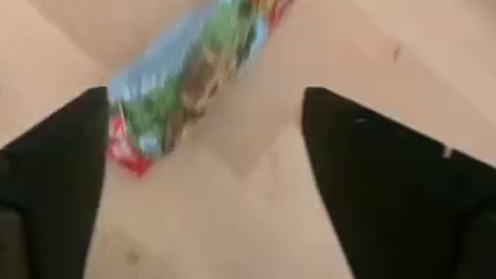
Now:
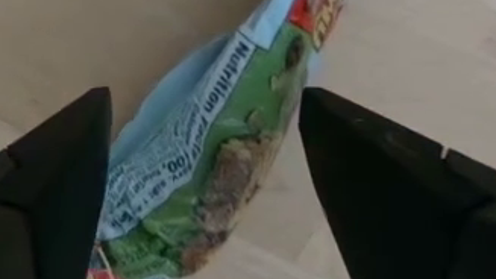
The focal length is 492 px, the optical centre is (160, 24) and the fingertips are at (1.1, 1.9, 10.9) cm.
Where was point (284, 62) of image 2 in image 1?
[238, 11]
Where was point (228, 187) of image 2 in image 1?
[198, 73]
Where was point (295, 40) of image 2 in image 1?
[246, 1]
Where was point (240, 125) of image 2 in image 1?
[209, 41]
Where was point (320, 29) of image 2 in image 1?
[267, 6]
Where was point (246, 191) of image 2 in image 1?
[209, 85]
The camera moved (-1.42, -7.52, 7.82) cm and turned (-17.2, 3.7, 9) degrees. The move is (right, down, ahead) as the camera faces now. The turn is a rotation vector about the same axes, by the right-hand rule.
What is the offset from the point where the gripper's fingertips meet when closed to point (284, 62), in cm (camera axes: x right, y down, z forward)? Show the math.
Match in image 1: (238, 11)
Lens distortion: small
Without the rotation = (238, 11) rotated by (17.2, -3.7, -9) degrees = (194, -152)
Parallax in y = -152 - 62 = -214 px
Pixels from centre = -152 - 24 = -176 px
Depth = (focal length × move down - pixels from centre × move ahead) / parallax = (492 × (-7.52) - (-176) × 7.82) / (-214) = (-3699.84 - (-1376.32)) / (-214) = -2323.52 / (-214) = 10.9 cm
Right of the camera = (x - centre x) × depth / focal length = (284 - 160) × 10.9 / 492 = 2.7 cm
Down from the camera = (y - centre y) × depth / focal length = (62 - 24) × 10.9 / 492 = 0.8 cm
Offset = (right, down, depth) - fingertips = (2.7, 0.8, 10.9) - (1.1, 1.9, 10.9) = (1.6, -1.1, 0.0) cm
Between the fingers? yes
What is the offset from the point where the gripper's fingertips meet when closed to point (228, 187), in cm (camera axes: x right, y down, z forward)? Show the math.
Match in image 1: (198, 73)
Lens distortion: small
Without the rotation = (198, 73) rotated by (17.2, -3.7, -9) degrees = (162, -80)
Parallax in y = -80 - 187 = -267 px
Pixels from centre = -80 - 24 = -104 px
Depth = (focal length × move down - pixels from centre × move ahead) / parallax = (492 × (-7.52) - (-104) × 7.82) / (-267) = (-3699.84 - (-813.28)) / (-267) = -2886.56 / (-267) = 10.8 cm
Right of the camera = (x - centre x) × depth / focal length = (228 - 160) × 10.8 / 492 = 1.5 cm
Down from the camera = (y - centre y) × depth / focal length = (187 - 24) × 10.8 / 492 = 3.6 cm
Offset = (right, down, depth) - fingertips = (1.5, 3.6, 10.8) - (1.1, 1.9, 10.9) = (0.4, 1.7, -0.1) cm
Between the fingers? maybe
